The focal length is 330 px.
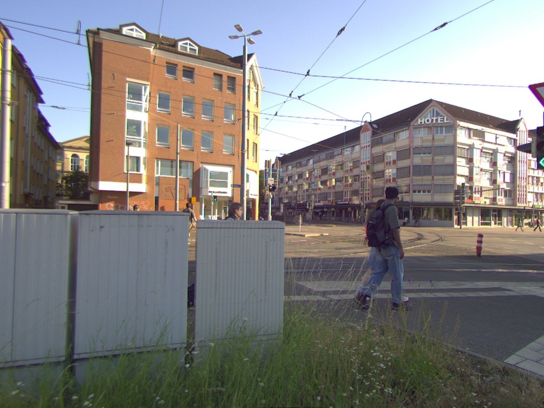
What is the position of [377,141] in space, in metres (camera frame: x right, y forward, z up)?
(19.82, 61.86, 11.23)

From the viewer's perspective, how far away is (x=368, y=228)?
15.7 feet

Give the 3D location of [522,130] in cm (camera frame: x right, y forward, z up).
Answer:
(4727, 6043, 1338)

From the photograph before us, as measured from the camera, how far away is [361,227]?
4.85m

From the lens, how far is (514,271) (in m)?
8.30

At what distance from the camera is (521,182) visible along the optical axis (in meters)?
60.2

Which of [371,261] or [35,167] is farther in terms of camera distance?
[35,167]

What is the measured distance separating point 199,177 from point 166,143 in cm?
457

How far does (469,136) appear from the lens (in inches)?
2106

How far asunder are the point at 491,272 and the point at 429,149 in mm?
50374

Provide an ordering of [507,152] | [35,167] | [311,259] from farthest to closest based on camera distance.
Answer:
[507,152]
[35,167]
[311,259]

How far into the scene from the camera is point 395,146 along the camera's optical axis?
57516 mm

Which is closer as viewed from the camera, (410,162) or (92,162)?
(92,162)

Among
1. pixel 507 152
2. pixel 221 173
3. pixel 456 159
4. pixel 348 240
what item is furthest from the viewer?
pixel 507 152

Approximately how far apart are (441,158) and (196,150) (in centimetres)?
3903

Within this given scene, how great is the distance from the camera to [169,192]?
34169 mm

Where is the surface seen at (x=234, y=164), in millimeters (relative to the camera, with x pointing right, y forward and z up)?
(-4081, 37185, 4185)

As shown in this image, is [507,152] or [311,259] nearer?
[311,259]

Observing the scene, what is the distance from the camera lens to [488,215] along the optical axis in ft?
185

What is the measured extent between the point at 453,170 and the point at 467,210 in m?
7.58

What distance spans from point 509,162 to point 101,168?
217ft

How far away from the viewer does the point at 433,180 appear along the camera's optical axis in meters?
52.6

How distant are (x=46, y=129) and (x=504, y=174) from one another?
7449 centimetres
